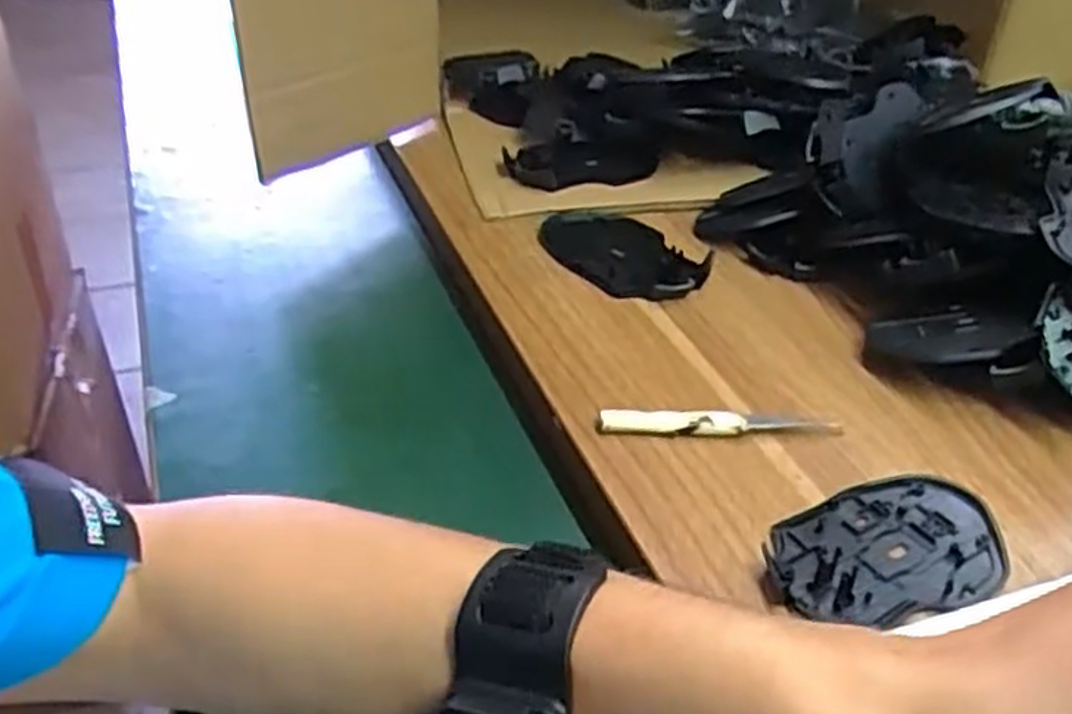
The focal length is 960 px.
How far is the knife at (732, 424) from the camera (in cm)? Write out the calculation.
Edge pixels: (595, 421), (839, 426)
True span across the view ≈ 11.9 cm
Span in pixels = √((839 − 595)² + (426 − 421)²) = 244 px
Distance from the camera = focal length × true span / span in pixels = 960 × 11.9 / 244 = 46.8 cm
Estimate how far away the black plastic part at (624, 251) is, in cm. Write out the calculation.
Edge pixels: (545, 218), (700, 289)
True span across the view ≈ 10.7 cm
Span in pixels = √((700 − 545)² + (289 − 218)²) = 170 px
Distance from the camera = focal length × true span / span in pixels = 960 × 10.7 / 170 = 60.4 cm
